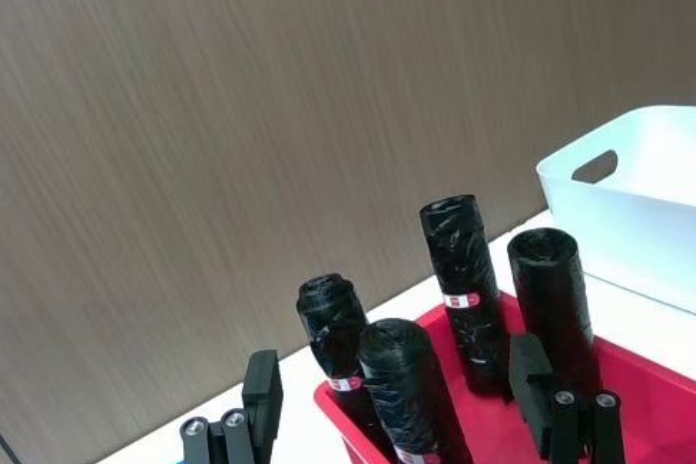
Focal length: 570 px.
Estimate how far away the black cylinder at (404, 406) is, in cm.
31.2
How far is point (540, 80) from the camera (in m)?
0.70
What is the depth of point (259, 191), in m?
0.56
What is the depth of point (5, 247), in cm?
47.2
